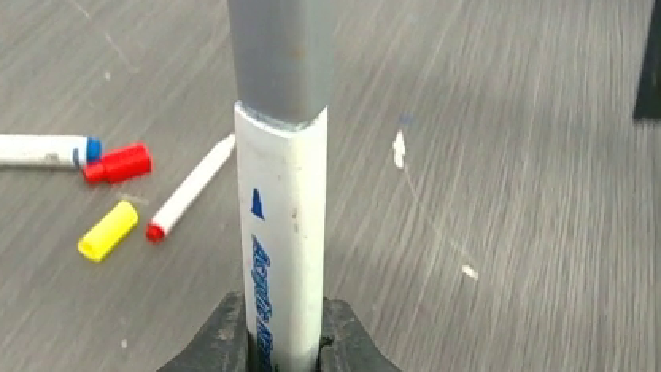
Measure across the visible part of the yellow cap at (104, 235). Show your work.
True size ≈ 3.4 cm
Edges: (84, 257), (134, 206)
Size in pixels = sqrt((134 - 84)^2 + (257 - 206)^2) = 71 px
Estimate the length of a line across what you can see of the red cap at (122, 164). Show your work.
True size ≈ 3.4 cm
Edges: (82, 176), (149, 156)
Size in pixels = sqrt((149 - 82)^2 + (176 - 156)^2) = 70 px
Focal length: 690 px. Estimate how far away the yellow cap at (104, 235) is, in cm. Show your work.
Distance = focal length * true size / size in pixels = 690 * 3.4 / 71 = 33.0 cm
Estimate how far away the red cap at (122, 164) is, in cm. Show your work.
Distance = focal length * true size / size in pixels = 690 * 3.4 / 70 = 33.5 cm
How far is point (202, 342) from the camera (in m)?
0.110
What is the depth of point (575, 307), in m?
0.321
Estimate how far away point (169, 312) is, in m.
0.302
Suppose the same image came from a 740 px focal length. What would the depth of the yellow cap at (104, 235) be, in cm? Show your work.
Distance = focal length * true size / size in pixels = 740 * 3.4 / 71 = 35.4 cm
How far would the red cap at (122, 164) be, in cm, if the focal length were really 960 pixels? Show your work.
Distance = focal length * true size / size in pixels = 960 * 3.4 / 70 = 46.6 cm
